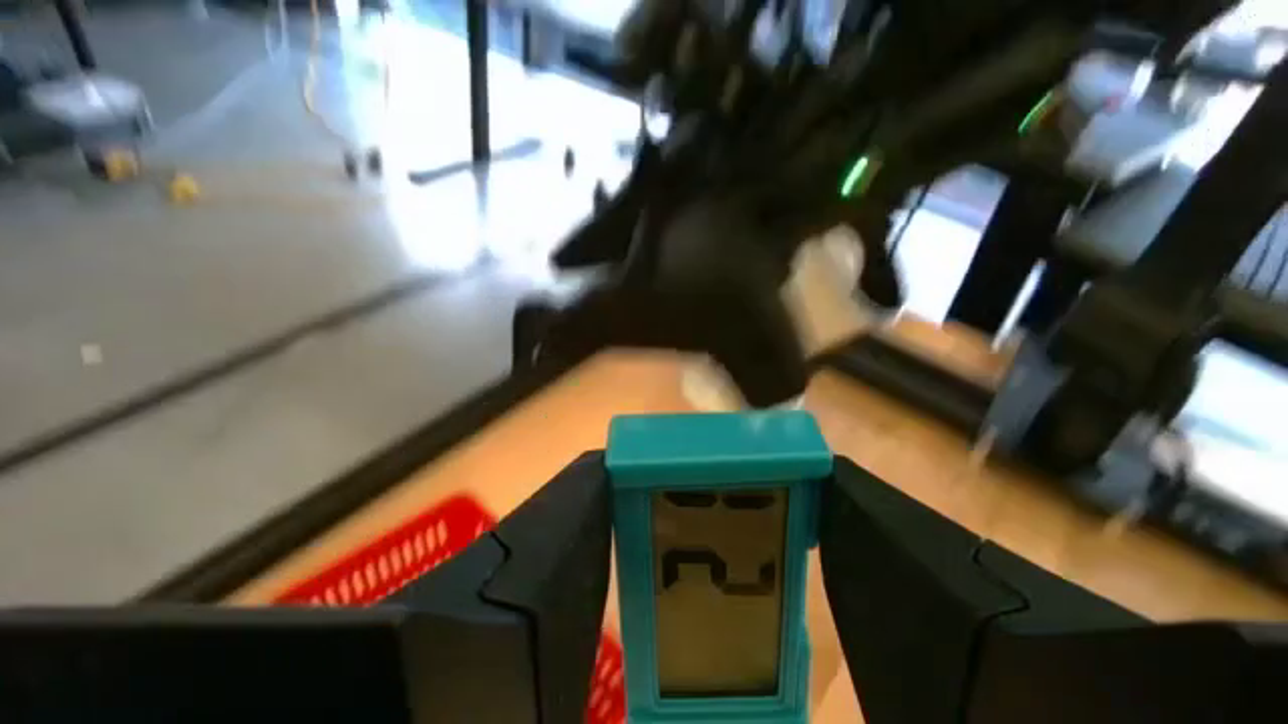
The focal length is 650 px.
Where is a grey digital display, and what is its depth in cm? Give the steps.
Location: (717, 525)
Endpoints: (655, 593), (781, 593)
Size in the image = 781 - 655 = 126 px
Physical size: about 2.0 cm
Depth = focal length * physical size / size in the image = 650 * 2.0 / 126 = 10.3 cm
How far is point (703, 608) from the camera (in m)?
0.107
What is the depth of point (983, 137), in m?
0.214
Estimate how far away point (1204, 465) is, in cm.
53.6
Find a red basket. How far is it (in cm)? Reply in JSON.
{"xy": [391, 562], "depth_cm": 34.1}
